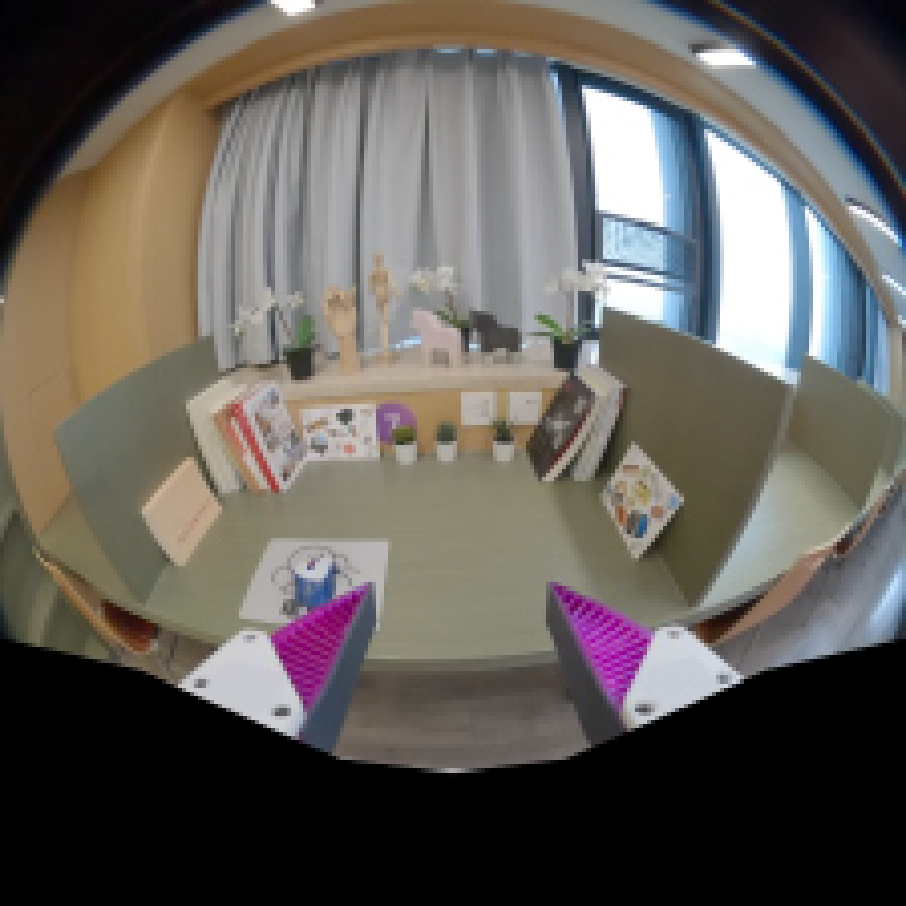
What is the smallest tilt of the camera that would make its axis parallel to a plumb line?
61°
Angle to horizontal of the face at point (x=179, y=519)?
75°
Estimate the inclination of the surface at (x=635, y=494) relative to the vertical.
21°
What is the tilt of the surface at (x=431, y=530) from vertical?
90°
